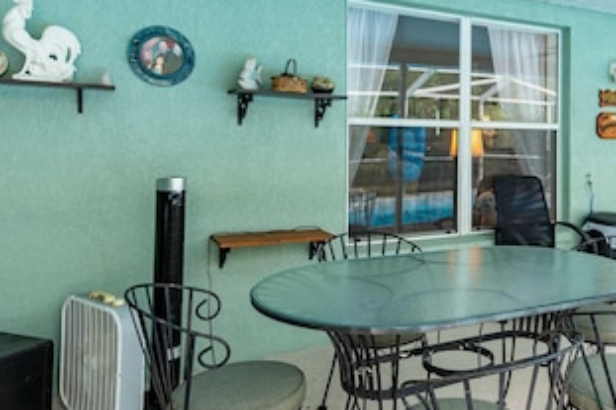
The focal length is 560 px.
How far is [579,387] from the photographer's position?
188 cm

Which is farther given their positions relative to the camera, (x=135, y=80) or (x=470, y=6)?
(x=470, y=6)

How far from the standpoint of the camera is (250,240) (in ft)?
10.5

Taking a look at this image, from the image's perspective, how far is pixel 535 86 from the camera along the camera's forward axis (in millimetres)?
4165

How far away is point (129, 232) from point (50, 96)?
2.57 ft

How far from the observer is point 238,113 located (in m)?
3.34

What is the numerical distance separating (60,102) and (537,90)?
3256 millimetres

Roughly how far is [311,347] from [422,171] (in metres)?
1.39

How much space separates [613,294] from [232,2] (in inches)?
100

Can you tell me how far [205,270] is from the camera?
3395 millimetres

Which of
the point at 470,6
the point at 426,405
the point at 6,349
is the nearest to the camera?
the point at 426,405

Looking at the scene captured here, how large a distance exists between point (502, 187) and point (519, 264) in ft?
5.09

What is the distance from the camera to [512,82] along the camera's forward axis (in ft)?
13.4

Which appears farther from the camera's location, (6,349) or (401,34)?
(401,34)

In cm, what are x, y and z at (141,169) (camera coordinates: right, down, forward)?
(-84, -21, 324)

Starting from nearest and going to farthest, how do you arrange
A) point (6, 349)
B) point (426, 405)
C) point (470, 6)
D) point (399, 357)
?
point (426, 405) < point (399, 357) < point (6, 349) < point (470, 6)

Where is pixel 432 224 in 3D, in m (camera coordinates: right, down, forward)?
(0.92, 0.14, 4.01)

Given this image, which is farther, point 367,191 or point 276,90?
point 367,191

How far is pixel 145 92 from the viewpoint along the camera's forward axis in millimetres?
3194

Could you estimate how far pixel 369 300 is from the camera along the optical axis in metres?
2.04

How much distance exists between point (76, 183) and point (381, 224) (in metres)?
1.82

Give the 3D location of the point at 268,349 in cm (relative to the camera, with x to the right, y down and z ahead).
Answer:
(-19, 85, 360)

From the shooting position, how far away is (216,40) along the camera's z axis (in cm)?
328
